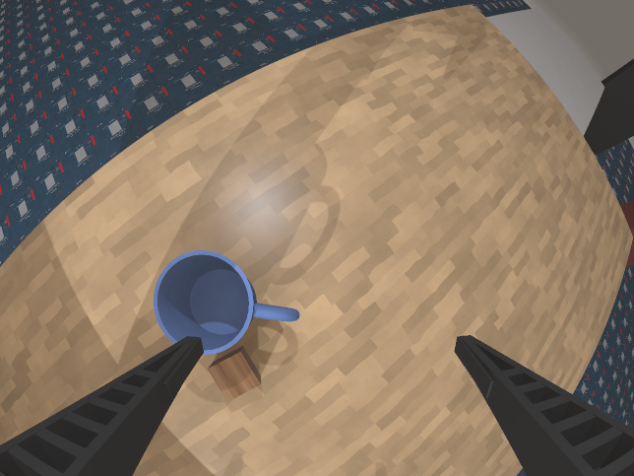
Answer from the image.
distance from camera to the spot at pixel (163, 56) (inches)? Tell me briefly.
Estimated at 51.7in.
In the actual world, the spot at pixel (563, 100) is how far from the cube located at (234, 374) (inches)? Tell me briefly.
My estimate is 47.5in.
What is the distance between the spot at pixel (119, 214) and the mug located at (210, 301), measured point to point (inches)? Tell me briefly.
~5.6in
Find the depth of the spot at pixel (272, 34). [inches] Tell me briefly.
Roughly 57.3in.
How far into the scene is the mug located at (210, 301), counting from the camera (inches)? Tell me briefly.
11.0in, roughly.
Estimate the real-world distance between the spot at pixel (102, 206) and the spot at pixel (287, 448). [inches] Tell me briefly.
Close to 13.0in.
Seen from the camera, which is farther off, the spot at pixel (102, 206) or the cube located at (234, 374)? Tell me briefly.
I'd go with the spot at pixel (102, 206).
